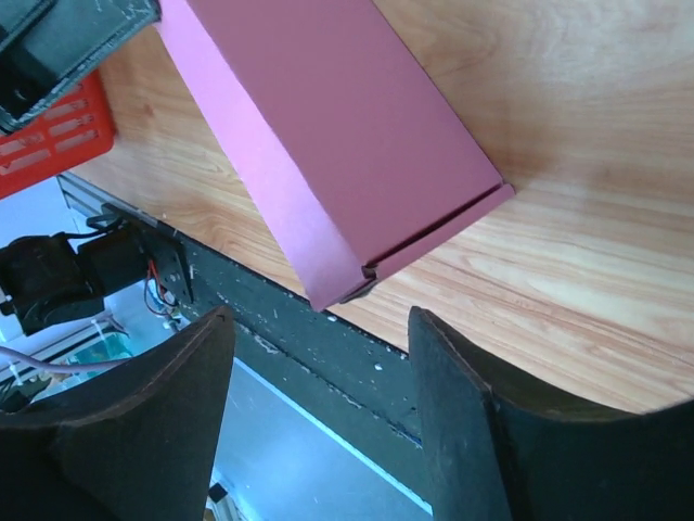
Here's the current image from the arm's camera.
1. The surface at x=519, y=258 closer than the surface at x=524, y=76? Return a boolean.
false
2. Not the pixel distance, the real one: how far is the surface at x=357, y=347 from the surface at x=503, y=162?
Looks like 166 mm.
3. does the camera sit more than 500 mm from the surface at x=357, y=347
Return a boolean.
false
